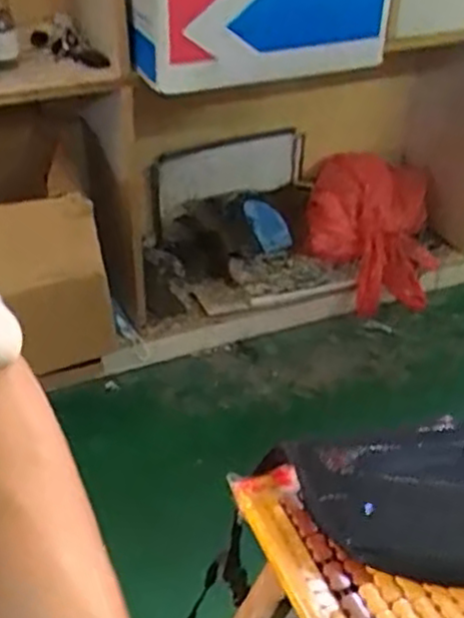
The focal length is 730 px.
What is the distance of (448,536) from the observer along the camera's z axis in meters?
0.606

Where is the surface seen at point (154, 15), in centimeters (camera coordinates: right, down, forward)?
(-11.0, -41.2, 108.4)

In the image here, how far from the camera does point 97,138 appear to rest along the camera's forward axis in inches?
54.40

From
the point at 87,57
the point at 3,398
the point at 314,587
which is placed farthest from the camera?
the point at 87,57

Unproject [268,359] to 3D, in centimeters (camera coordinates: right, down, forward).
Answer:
(7.8, 11.1, 160.1)

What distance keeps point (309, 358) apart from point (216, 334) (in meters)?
0.211

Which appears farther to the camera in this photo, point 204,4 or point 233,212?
point 233,212

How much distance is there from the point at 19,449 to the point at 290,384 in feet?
3.876

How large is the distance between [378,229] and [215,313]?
392mm

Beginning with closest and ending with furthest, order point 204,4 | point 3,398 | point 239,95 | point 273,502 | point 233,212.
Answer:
1. point 3,398
2. point 273,502
3. point 204,4
4. point 239,95
5. point 233,212

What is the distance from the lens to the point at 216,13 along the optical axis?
1065mm

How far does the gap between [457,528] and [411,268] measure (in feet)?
3.448

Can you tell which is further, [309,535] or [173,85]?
[173,85]

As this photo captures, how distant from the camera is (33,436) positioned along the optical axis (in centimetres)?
33.6

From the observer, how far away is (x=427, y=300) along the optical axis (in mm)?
1740

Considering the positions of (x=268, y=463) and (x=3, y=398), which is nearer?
(x=3, y=398)

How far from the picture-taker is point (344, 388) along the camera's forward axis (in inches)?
59.16

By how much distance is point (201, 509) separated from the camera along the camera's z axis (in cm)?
122.5

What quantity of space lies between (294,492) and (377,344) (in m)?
0.948

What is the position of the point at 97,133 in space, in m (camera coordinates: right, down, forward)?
(-0.248, -0.319, 1.380)

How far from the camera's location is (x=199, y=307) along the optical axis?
157.9 centimetres

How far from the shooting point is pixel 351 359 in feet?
5.224

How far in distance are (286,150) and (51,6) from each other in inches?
24.11
